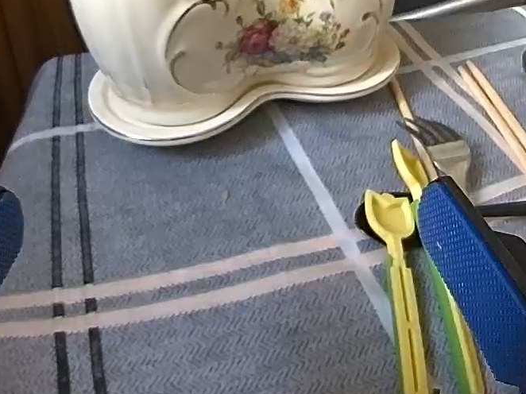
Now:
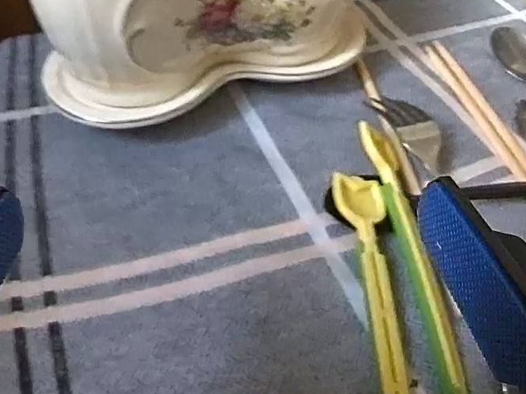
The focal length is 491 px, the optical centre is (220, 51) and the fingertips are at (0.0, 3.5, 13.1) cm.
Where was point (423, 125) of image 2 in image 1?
[454, 145]
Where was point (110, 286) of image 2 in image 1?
[148, 294]
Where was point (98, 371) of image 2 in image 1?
[133, 374]
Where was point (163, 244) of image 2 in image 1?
[200, 256]
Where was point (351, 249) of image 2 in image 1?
[381, 264]
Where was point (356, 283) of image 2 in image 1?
[384, 296]
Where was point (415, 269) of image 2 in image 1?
[440, 283]
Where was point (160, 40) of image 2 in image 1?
[201, 63]
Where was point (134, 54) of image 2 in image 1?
[176, 75]
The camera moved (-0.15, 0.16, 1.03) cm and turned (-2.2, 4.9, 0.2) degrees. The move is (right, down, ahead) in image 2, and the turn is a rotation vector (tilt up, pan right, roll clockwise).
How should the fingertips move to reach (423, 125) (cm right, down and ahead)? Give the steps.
In image 1: (454, 145)
Lens distortion: too large to triangulate
Depth ≈ 22.2 cm
Right of the camera ≈ 9.9 cm
Down from the camera ≈ 3.6 cm
From the fingertips = (right, down, depth) - fingertips = (9.9, 3.6, 22.2) - (0.0, 3.5, 13.1) = (9.9, 0.1, 9.1) cm
Between the fingers? no
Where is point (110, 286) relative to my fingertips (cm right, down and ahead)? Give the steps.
In image 1: (148, 294)
Lens distortion: too large to triangulate
Depth ≈ 17.6 cm
Right of the camera ≈ -4.4 cm
Down from the camera ≈ 9.4 cm
From the fingertips = (right, down, depth) - fingertips = (-4.4, 9.4, 17.6) - (0.0, 3.5, 13.1) = (-4.4, 5.9, 4.5) cm
Between the fingers? no
